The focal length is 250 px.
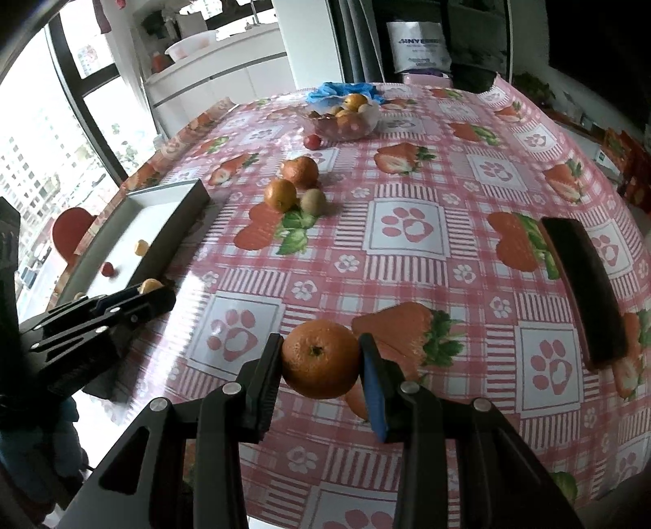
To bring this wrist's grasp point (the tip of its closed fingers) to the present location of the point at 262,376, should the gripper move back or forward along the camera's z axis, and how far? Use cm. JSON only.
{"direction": "back", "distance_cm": 4.8}

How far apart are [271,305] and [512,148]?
41.7 centimetres

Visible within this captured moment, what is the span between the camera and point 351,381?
100 millimetres

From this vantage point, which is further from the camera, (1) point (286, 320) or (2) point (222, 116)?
(2) point (222, 116)

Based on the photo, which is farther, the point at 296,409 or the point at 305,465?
the point at 296,409

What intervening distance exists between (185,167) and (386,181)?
39.0 cm

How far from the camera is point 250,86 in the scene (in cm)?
116.6

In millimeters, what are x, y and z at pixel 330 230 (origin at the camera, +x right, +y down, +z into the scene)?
(11, -44, 228)

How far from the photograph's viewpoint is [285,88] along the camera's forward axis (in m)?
1.160

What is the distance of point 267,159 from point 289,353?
1.062 ft

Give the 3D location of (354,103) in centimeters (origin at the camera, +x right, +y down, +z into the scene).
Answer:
(5.4, -26.9, 31.3)

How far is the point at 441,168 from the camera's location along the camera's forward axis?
255mm

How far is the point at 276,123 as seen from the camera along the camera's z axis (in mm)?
435

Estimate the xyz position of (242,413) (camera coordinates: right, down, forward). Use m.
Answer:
(-0.024, 0.042, 0.067)

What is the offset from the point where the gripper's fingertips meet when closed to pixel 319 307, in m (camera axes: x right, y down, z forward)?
(-0.001, -0.015, 0.057)

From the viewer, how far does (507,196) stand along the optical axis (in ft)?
0.698

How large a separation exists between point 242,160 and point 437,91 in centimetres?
49.9

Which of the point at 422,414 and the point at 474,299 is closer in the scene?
the point at 422,414

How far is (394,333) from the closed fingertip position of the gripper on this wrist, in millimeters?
60

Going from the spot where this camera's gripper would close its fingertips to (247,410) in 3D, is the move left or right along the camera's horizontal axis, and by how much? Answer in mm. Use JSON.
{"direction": "left", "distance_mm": 23}

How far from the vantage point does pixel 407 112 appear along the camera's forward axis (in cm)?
36.8

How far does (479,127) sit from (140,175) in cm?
66.3

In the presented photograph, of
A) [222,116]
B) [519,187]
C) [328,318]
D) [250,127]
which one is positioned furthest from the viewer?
[222,116]

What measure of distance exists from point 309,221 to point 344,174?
0.087m

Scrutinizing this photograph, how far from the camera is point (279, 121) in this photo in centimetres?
44.0

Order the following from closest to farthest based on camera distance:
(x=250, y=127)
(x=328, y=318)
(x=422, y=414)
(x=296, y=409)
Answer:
(x=422, y=414) → (x=296, y=409) → (x=328, y=318) → (x=250, y=127)

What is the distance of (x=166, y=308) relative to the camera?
5.76 inches
